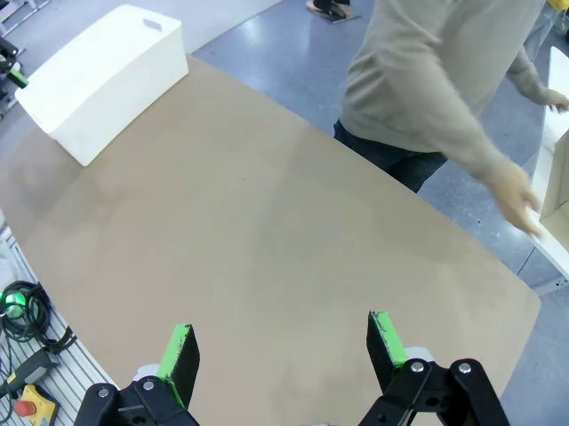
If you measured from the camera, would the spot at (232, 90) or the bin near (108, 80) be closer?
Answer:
bin near (108, 80)
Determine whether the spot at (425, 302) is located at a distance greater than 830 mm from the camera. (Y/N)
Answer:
N.
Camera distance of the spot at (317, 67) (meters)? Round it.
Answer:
2.03
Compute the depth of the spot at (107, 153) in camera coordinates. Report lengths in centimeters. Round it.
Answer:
61
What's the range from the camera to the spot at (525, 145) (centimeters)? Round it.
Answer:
169
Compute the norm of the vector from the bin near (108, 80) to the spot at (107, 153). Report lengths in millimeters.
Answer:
166
